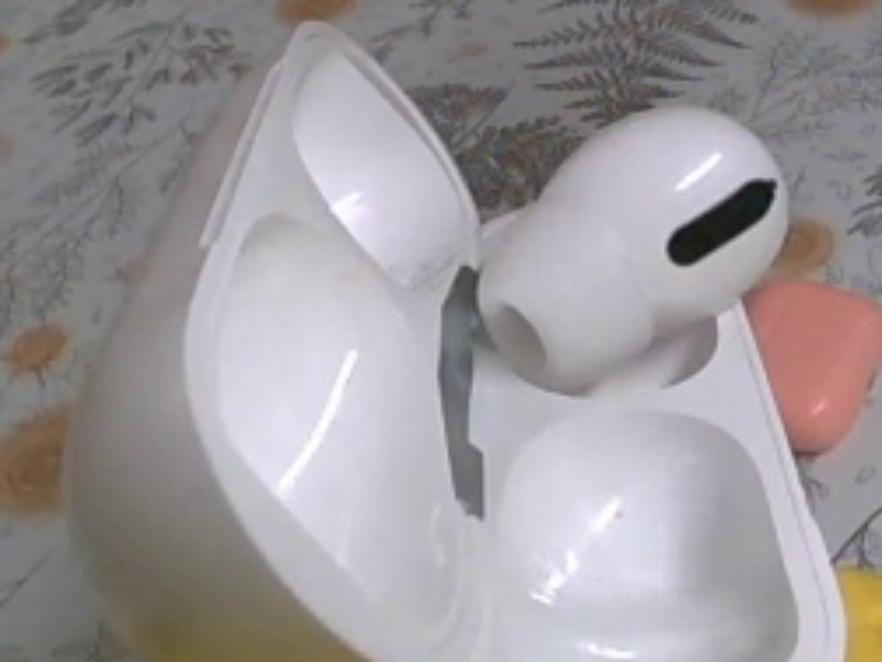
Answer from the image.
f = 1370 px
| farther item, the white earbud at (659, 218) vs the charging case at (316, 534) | The white earbud. |
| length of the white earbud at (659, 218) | 2.3 cm. |
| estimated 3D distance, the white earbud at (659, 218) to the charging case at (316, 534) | 3.8 cm. |
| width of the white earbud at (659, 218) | 1.4 cm. |
